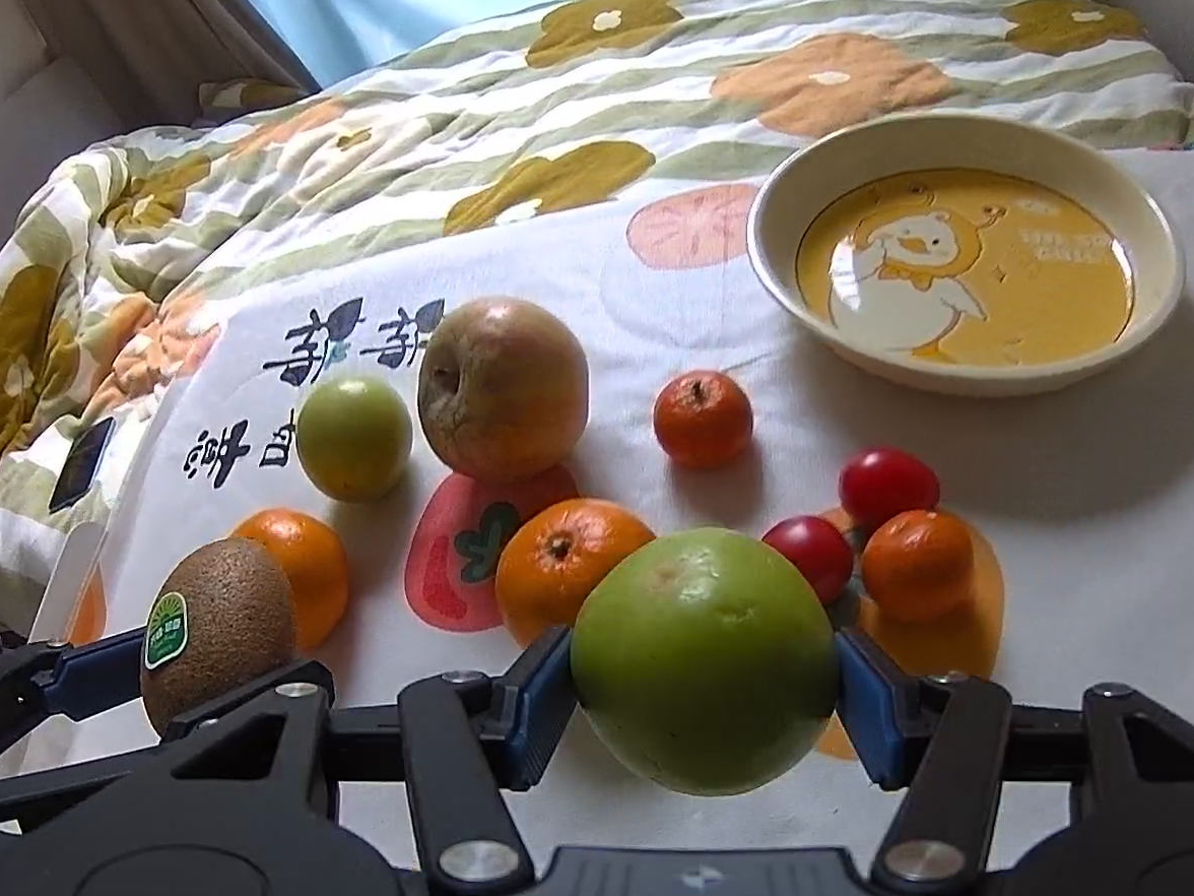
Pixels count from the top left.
<question>Cropping slivers off the image's lower edge, which object is lost sooner, the large wrinkled apple located at <505, 371> or the big green fruit located at <702, 651>?</question>
<answer>the big green fruit</answer>
<question>Moving the center of a region of interest from the large wrinkled apple located at <505, 371> over to the big green fruit located at <702, 651>, is the horizontal move to the left or right?</question>
<answer>right</answer>
<question>If the arm reached for the image centre instead of the green apple located at <352, 427>, which way would it need to shift to reach the green apple located at <352, 427>, left or right?</question>
<answer>left</answer>
<question>Which way does the big green fruit located at <702, 651> slide in the picture if it's pulled away from the large wrinkled apple located at <505, 371>, left or right?</question>
<answer>right</answer>
